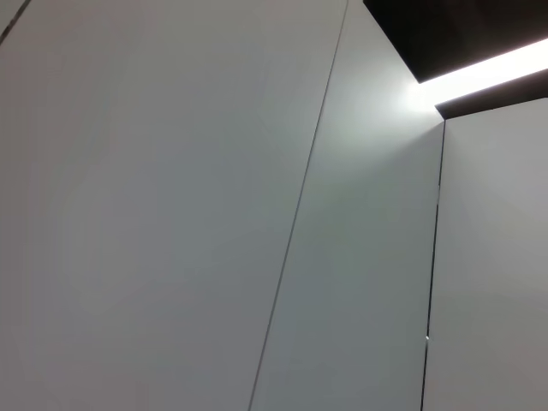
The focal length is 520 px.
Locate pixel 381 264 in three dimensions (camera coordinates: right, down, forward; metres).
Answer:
(0.190, 0.095, 0.879)

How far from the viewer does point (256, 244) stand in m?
0.647

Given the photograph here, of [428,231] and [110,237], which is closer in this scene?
[110,237]

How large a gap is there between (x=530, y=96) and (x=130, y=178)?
3320 millimetres

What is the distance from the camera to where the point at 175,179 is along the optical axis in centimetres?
56.7

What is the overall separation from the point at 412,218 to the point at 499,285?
0.191 meters

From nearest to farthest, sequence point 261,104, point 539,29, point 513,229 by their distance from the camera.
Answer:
point 261,104
point 513,229
point 539,29

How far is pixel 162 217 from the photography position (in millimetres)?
544

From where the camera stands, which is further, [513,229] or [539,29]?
[539,29]

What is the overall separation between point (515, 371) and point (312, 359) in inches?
14.10

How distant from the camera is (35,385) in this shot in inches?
16.62

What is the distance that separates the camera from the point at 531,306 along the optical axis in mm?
864

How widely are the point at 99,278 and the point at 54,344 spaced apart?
0.224ft

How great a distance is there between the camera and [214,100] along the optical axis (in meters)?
0.636

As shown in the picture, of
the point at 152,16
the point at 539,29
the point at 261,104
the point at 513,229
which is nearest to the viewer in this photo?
the point at 152,16

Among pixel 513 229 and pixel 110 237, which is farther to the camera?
pixel 513 229

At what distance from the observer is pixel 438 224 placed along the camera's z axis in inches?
43.08

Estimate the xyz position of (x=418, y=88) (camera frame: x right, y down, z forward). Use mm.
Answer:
(325, -259, 1137)

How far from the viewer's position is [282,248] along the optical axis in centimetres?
68.6

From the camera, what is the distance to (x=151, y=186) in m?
0.542

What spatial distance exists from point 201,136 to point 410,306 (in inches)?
20.79

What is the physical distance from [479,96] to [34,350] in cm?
358.4

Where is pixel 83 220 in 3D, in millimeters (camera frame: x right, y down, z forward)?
(-168, 12, 477)
